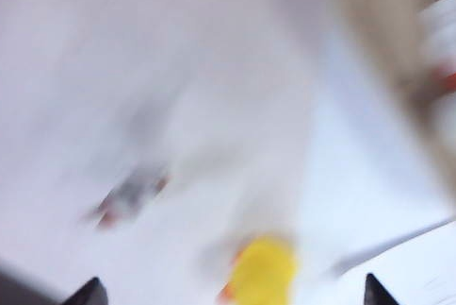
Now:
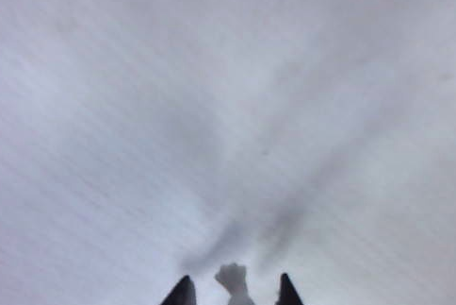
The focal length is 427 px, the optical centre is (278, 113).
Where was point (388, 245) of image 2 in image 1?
[213, 156]
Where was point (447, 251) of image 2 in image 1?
[241, 157]
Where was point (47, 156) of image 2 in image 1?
[57, 120]
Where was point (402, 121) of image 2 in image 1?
[207, 96]
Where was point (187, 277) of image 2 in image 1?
on the gripper
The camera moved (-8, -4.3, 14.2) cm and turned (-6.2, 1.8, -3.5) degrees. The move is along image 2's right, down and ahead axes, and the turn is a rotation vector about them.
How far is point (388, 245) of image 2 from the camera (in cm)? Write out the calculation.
Same point in image 1: (213, 156)
Lens distortion: small
Without the rotation = (213, 156) rotated by (6.2, -1.8, 3.5) degrees = (198, 105)
Shift in x = 198 − 388 = -190 px
Pixels from centre = 198 − 278 = -80 px
Depth = (focal length × move right − pixels from centre × move ahead) ÷ shift = (427 × (-8) − (-80) × 14.2) ÷ (-190) = (-3416 − (-1136)) ÷ (-190) = -2280 ÷ (-190) = 12.0 cm
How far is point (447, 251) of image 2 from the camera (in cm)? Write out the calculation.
Same point in image 1: (241, 157)
Lens distortion: small
Without the rotation = (241, 157) rotated by (6.2, -1.8, 3.5) degrees = (226, 108)
Shift in x = 226 − 447 = -221 px
Pixels from centre = 226 − 278 = -52 px
Depth = (focal length × move right − pixels from centre × move ahead) ÷ shift = (427 × (-8) − (-52) × 14.2) ÷ (-221) = (-3416 − (-738.4)) ÷ (-221) = -2677.6 ÷ (-221) = 12.1 cm
